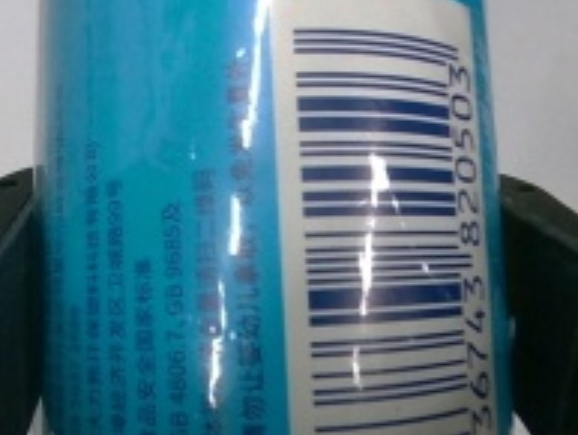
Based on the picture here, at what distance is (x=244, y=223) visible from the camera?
66 millimetres

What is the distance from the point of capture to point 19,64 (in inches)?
11.20

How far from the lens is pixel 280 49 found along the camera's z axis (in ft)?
0.224

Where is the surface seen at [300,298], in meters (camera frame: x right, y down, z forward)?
(0.001, 0.008, 0.065)

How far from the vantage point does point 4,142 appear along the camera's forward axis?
0.275m

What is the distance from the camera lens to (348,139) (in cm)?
6.9

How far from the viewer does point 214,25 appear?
0.225 feet

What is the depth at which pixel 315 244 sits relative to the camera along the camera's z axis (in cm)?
6.6

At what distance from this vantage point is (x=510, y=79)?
31.5cm

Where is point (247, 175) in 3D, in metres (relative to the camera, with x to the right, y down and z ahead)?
(-0.004, -0.004, 0.066)

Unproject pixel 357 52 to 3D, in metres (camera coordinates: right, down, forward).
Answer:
(0.007, -0.017, 0.070)

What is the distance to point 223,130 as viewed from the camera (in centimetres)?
6.7
